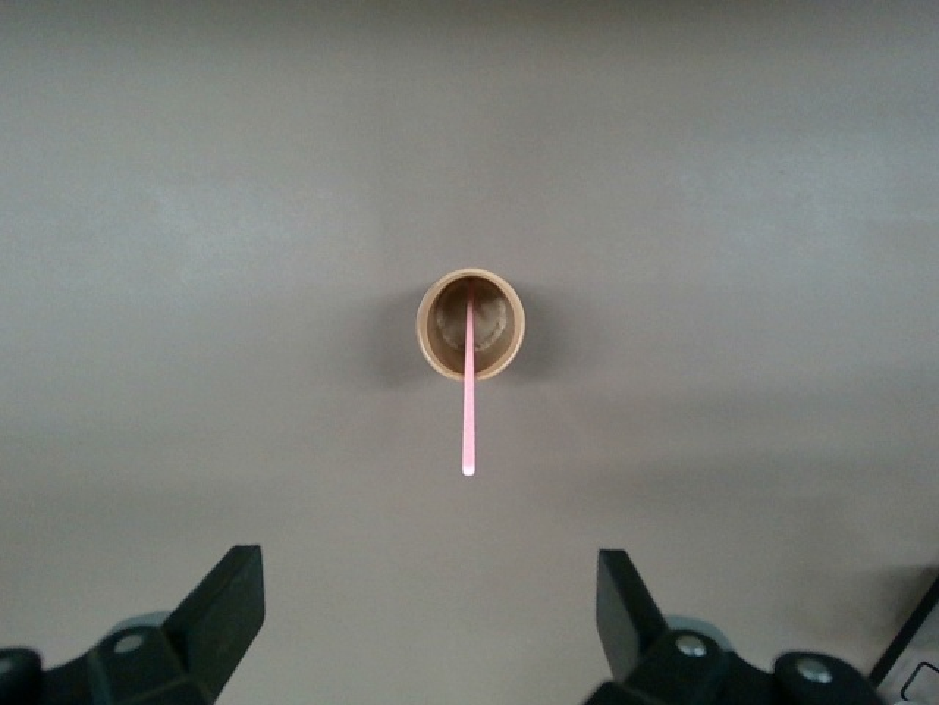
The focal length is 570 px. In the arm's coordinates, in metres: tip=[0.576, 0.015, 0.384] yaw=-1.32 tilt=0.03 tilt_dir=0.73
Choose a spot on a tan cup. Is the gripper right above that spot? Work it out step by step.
Tan cup: at (506, 344)
Going straight down, the gripper lands at: (464, 382)
Error right in the image ~ 0.037 m
Error up in the image ~ 0.042 m
Image right, in the arm's axes = (cos(yaw), sin(yaw)) = (cos(-1.32), sin(-1.32)) = (0.248, -0.969)
Image up, in the arm's axes = (-sin(yaw), cos(yaw)) = (0.969, 0.248)
Move = error right * image right + error up * image up = 0.037 * (0.248, -0.969) + 0.042 * (0.969, 0.248) = (0.050, -0.025) m
Goal = tip + move = (0.576, 0.015) + (0.050, -0.025) = (0.626, -0.010) m
Distance to move = sqrt(0.050**2 + (-0.025)**2) = 0.056 m
Lined up (within 0.02 m)? 0.056 >= 0.02, so no
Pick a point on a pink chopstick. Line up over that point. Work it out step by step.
Pink chopstick: at (471, 381)
Going straight down, the gripper lands at: (464, 382)
Error right in the image ~ 0.009 m
Error up in the image ~ 0.018 m
Image right, in the arm's axes = (cos(yaw), sin(yaw)) = (cos(-1.32), sin(-1.32)) = (0.248, -0.969)
Image up, in the arm's axes = (-sin(yaw), cos(yaw)) = (0.969, 0.248)
Move = error right * image right + error up * image up = 0.009 * (0.248, -0.969) + 0.018 * (0.969, 0.248) = (0.020, -0.004) m
Goal = tip + move = (0.576, 0.015) + (0.020, -0.004) = (0.596, 0.011) m
Distance to move = sqrt(0.020**2 + (-0.004)**2) = 0.02040 m
Already lined up (within 0.02 m)? 0.02040 >= 0.02, so no
